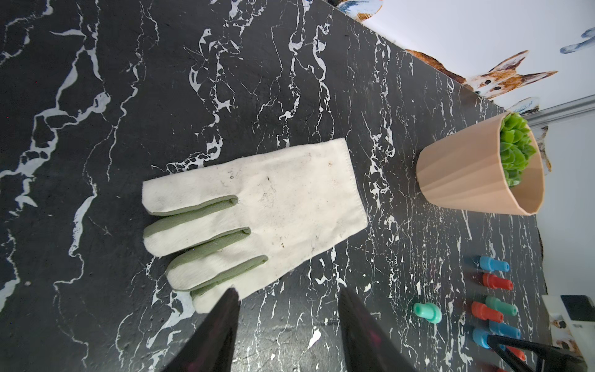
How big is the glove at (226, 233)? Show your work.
True span ≈ 25.7 cm
Edge pixels: (150, 253), (360, 199)
Apparent span = √((360 - 150)² + (253 - 199)²) = 217 px
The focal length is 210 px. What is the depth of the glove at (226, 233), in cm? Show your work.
Distance = focal length × true span / apparent span = 210 × 25.7 / 217 = 24.9 cm
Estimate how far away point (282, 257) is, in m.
0.241
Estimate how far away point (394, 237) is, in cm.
33.4
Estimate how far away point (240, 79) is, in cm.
25.5
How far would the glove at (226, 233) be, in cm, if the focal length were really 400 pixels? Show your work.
Distance = focal length × true span / apparent span = 400 × 25.7 / 217 = 47.4 cm
